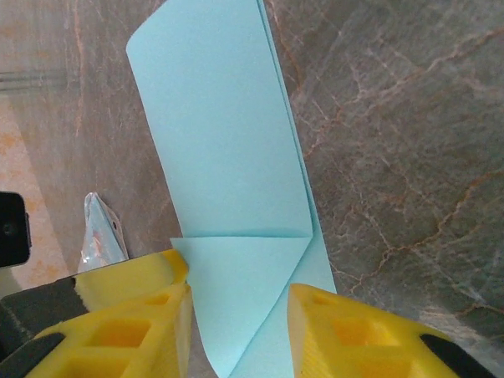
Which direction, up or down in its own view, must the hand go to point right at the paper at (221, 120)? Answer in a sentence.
That's a move up.
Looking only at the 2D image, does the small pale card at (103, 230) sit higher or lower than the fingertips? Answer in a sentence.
The small pale card at (103, 230) is higher in the 2D image.
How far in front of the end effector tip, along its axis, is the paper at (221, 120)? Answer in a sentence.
It's 2.6 inches.
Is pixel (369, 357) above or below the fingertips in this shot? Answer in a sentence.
In the shot, pixel (369, 357) is below the fingertips.
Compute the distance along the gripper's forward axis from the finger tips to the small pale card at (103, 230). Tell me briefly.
7.3 inches in the pointing direction.
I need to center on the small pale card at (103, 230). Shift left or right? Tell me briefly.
My answer: left.
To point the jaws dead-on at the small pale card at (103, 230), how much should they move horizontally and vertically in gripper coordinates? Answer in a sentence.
The gripper should go 5.1 inches to the left and 4.2 inches down.
